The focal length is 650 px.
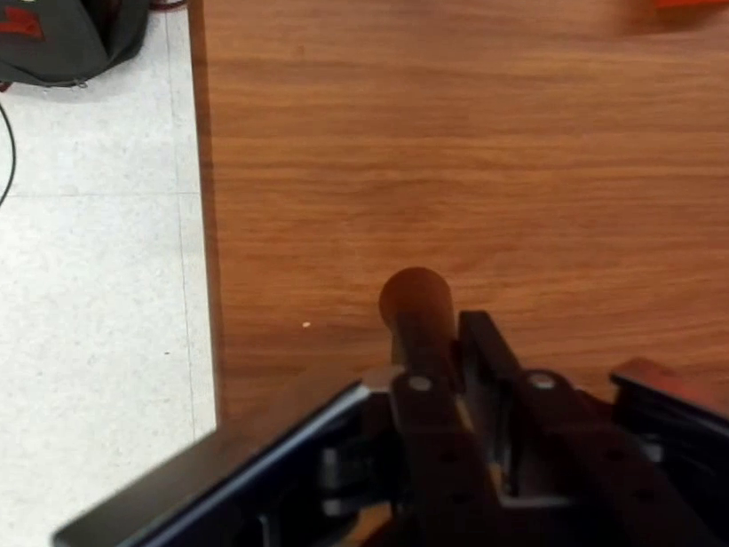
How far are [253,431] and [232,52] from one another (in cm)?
16.8

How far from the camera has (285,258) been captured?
0.251 m

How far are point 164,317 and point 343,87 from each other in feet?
2.853

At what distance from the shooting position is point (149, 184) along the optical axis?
98.8 centimetres

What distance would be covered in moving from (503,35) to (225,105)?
4.08 inches

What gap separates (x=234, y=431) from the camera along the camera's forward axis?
10.8cm

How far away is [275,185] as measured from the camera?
0.245 metres

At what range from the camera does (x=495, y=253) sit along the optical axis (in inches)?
9.95

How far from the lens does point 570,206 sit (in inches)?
9.84

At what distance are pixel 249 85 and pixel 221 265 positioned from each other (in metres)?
0.068

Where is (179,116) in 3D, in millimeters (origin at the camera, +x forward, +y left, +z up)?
(967, 276, 234)

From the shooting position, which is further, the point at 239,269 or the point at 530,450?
the point at 239,269

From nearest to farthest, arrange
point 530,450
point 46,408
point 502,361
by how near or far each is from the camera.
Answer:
point 530,450 < point 502,361 < point 46,408

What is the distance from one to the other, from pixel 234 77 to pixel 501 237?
0.379 ft

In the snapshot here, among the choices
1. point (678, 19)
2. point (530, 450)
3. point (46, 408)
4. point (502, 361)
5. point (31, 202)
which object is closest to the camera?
point (530, 450)

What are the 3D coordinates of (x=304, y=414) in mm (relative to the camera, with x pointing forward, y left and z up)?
(111, 10, -24)

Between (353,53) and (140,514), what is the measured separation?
0.618ft

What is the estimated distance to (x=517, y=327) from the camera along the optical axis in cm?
25.9

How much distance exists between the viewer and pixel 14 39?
2.700 ft

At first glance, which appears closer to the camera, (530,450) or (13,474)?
(530,450)

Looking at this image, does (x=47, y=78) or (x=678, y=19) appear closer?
(x=678, y=19)

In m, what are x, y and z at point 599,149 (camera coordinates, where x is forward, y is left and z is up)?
(0.246, -0.087, 0.046)

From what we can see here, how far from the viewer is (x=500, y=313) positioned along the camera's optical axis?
25.8cm
